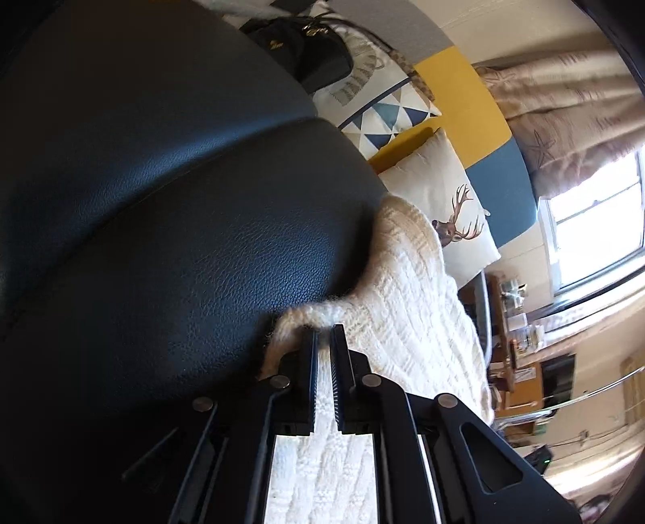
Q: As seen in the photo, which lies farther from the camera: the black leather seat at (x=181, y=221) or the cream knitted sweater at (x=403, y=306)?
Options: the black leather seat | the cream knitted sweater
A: the cream knitted sweater
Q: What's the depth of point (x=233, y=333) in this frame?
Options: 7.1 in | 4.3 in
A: 4.3 in
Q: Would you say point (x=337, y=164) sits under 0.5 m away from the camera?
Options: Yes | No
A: Yes
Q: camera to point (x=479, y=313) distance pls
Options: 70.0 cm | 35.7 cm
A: 70.0 cm
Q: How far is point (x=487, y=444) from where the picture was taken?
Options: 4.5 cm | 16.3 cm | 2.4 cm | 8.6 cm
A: 4.5 cm
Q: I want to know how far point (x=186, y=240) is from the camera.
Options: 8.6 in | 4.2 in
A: 4.2 in
